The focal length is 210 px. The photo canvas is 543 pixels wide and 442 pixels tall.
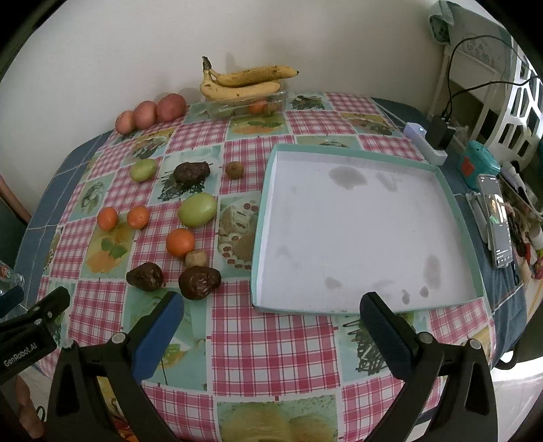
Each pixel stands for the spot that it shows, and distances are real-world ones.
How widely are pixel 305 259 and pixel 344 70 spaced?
0.54 metres

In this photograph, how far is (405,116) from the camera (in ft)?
1.38

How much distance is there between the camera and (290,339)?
0.614 feet

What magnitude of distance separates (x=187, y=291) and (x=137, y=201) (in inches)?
8.20

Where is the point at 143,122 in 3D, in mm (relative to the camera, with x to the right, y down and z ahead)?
(-335, -293, 419)

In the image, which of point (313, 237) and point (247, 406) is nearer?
point (247, 406)

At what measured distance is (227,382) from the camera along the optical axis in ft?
0.54

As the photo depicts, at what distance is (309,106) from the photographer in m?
0.43

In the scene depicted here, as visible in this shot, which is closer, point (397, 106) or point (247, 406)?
point (247, 406)

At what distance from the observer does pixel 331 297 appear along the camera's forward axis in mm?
205

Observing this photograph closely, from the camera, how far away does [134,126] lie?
17.44 inches

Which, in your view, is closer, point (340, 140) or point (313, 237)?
point (313, 237)

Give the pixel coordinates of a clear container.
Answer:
[244,104]

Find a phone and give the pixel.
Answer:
(496,221)

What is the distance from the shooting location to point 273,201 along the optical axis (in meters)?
0.27

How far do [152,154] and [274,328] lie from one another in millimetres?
394

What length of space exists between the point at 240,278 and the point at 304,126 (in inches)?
12.05

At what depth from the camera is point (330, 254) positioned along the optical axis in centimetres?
23.1

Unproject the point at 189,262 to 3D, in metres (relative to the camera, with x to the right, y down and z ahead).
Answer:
(-0.089, 0.032, 0.215)
